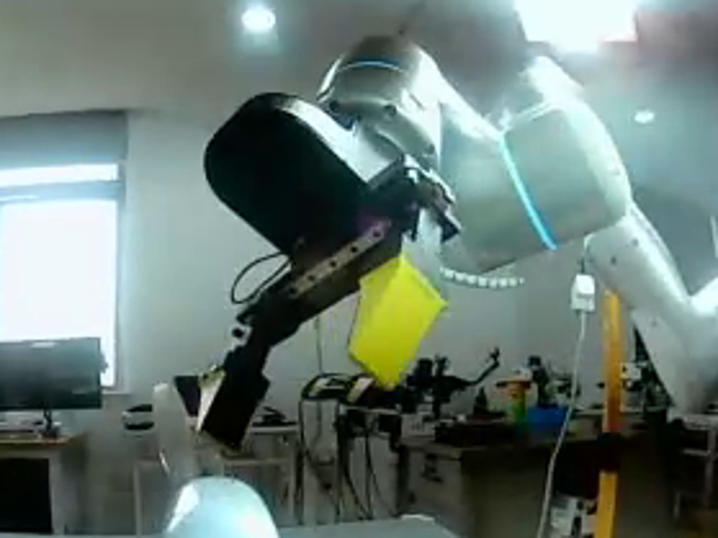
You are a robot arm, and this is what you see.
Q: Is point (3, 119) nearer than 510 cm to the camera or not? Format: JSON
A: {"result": true}
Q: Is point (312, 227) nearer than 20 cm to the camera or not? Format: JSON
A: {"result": false}
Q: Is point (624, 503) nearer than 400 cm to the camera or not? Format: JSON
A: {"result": true}
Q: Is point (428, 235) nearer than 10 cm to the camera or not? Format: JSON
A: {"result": false}
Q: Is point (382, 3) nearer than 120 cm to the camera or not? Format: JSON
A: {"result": false}
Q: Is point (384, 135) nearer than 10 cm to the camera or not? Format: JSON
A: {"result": false}
